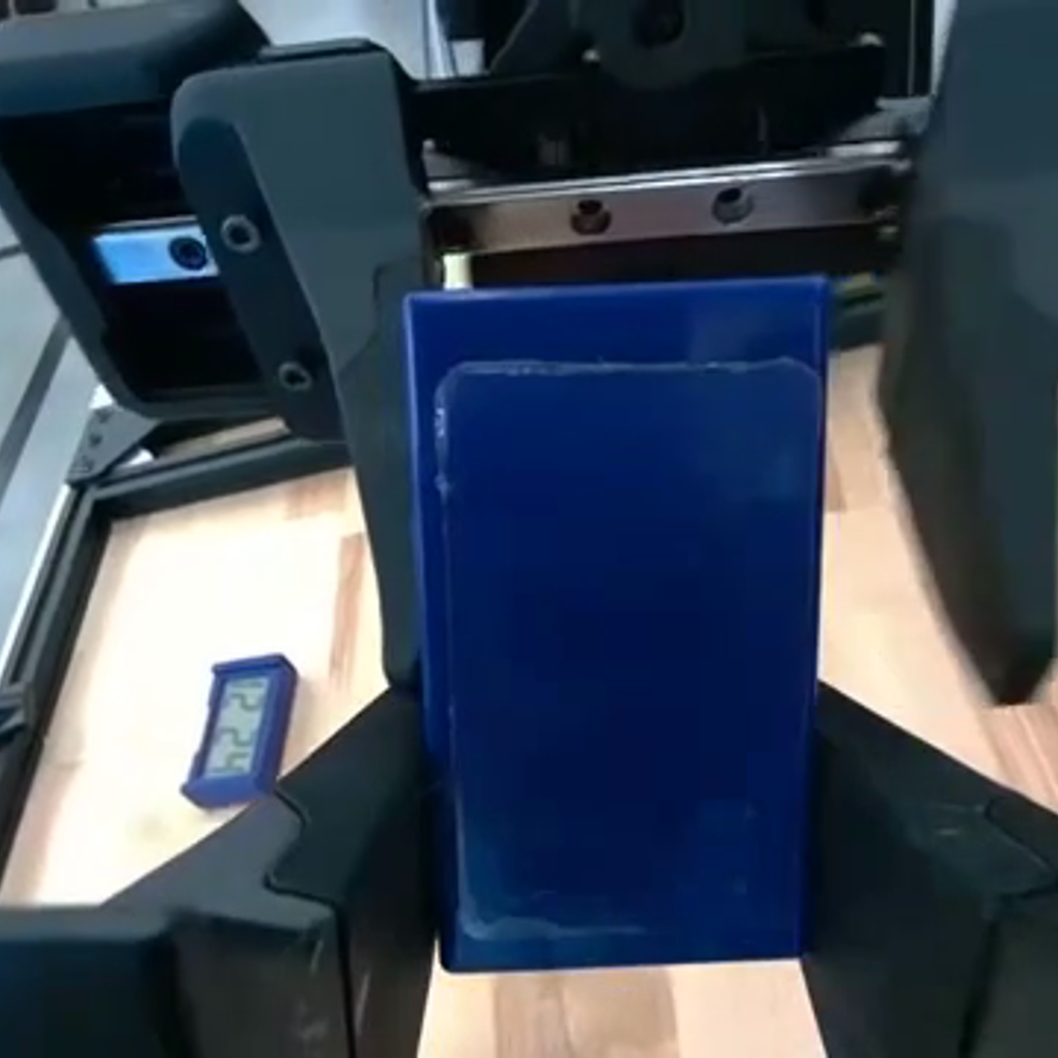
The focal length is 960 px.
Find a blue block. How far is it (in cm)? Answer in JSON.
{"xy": [618, 401], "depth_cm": 7.8}
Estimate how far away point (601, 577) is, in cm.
8.1
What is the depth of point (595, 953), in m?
0.086
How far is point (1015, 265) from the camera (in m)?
0.094
